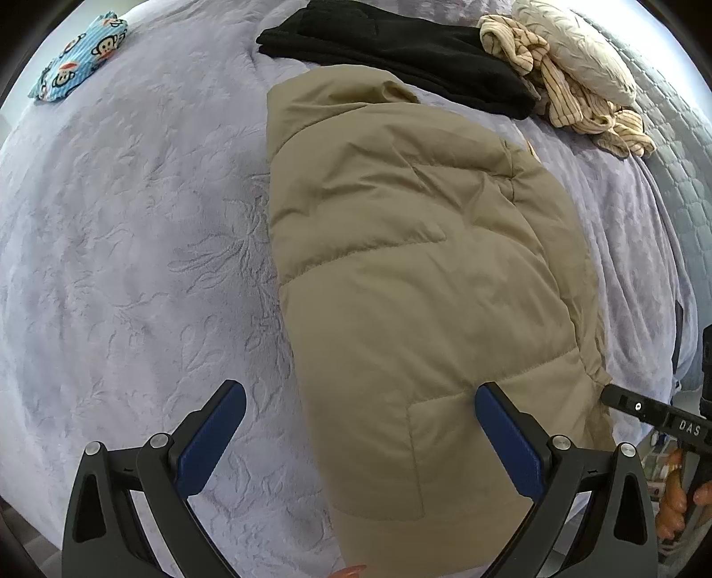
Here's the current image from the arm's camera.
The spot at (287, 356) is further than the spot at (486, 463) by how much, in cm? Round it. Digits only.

9

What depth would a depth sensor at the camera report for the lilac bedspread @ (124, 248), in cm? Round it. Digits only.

19

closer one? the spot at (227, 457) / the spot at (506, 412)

spot at (506, 412)

